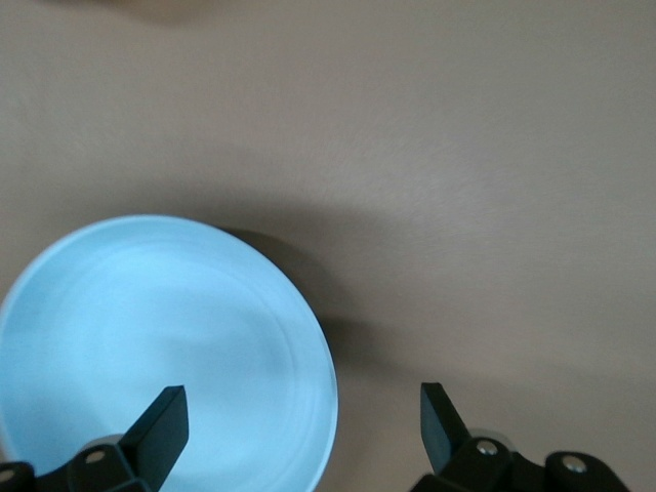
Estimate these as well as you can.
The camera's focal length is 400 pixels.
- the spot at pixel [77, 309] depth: 9 inches
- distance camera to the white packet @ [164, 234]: white packet not found
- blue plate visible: YES
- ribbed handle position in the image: not in the image
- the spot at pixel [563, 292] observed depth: 9 inches
